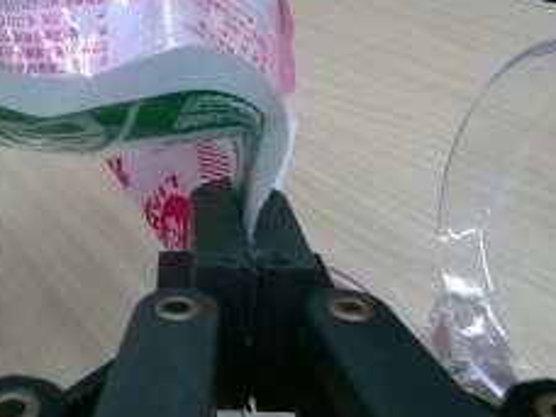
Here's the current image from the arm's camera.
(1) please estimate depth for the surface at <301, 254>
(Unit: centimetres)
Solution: 8.5 centimetres
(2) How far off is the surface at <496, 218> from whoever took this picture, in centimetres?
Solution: 16.1 centimetres
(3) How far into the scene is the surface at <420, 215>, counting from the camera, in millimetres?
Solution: 329 millimetres
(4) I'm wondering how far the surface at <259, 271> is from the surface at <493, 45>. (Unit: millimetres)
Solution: 448 millimetres
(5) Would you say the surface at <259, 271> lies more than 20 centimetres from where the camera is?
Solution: No
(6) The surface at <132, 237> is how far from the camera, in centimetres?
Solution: 32.0 centimetres
